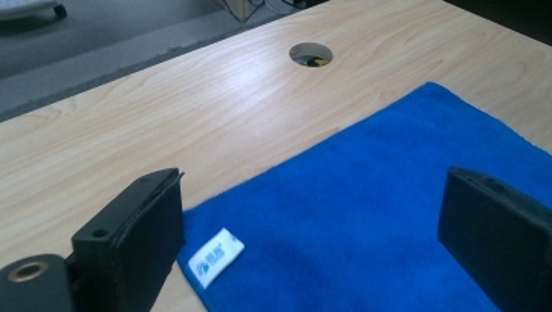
Point (528, 303) — depth? I need it in millimeters.
Answer:
66 mm
The cloth at (379, 213) — depth? I need it in millimeters.
Answer:
240 mm
i need the depth for point (211, 230)
I need it in millimeters.
Answer:
228 mm
Please report the distance between the lens and point (95, 19). I need it in millimeters.
Answer:
1567 mm
What distance separates point (34, 65) from the camera? I need it in millimeters.
Answer:
1320 mm
Point (253, 31) — depth? I need it in millimeters.
Answer:
407 mm
